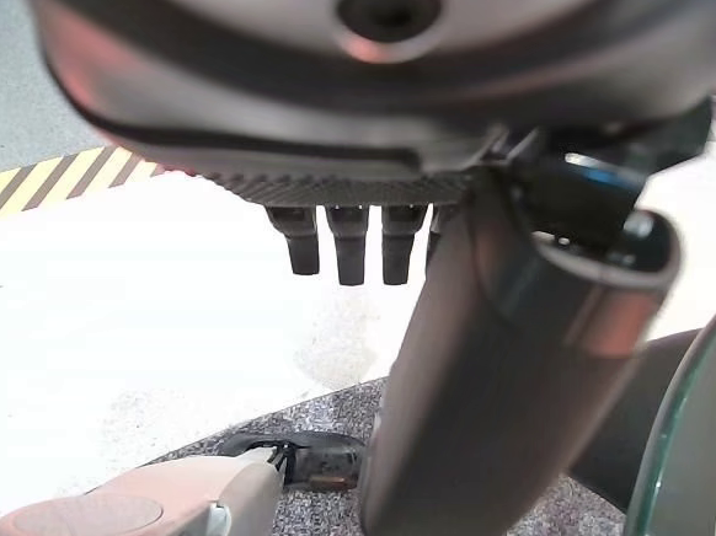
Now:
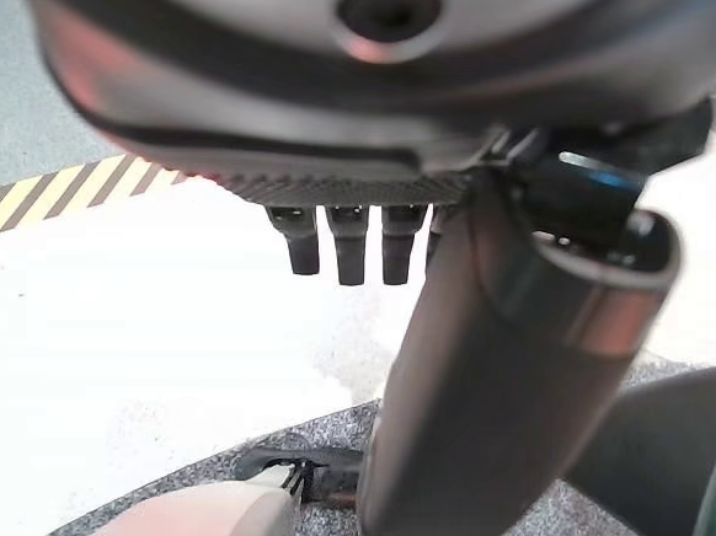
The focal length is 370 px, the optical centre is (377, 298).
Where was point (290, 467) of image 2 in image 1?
[273, 449]
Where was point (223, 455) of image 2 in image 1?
[205, 441]
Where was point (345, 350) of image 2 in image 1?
[326, 337]
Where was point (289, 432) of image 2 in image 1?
[272, 417]
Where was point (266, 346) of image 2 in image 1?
[248, 333]
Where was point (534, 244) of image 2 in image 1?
on the gripper
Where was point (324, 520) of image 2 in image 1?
[307, 502]
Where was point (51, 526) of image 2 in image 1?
hidden
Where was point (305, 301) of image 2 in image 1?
[287, 290]
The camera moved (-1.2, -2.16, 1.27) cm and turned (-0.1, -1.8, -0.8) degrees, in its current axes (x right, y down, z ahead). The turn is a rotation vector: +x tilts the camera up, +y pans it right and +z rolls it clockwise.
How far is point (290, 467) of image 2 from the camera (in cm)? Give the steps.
Match in image 1: (273, 449)
Lens distortion: small
Without the rotation = (273, 449) rotated by (0.1, 1.8, 0.8) degrees = (283, 446)
Shift in y = 446 - 467 = -21 px
Pixels from centre = 446 - 298 = 148 px
Depth = (focal length × move down - pixels from centre × move ahead) / shift = (370 × (-2.16) - 148 × 1.27) / (-21) = (-799.2 - 187.96) / (-21) = -987.16 / (-21) = 47.0 cm
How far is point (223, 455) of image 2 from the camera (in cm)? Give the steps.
Match in image 1: (205, 441)
Lens distortion: small
Without the rotation = (205, 441) rotated by (0.1, 1.8, 0.8) degrees = (217, 436)
Shift in y = 436 - 455 = -19 px
Pixels from centre = 436 - 298 = 138 px
Depth = (focal length × move down - pixels from centre × move ahead) / shift = (370 × (-2.16) - 138 × 1.27) / (-19) = (-799.2 - 175.26) / (-19) = -974.46 / (-19) = 51.3 cm
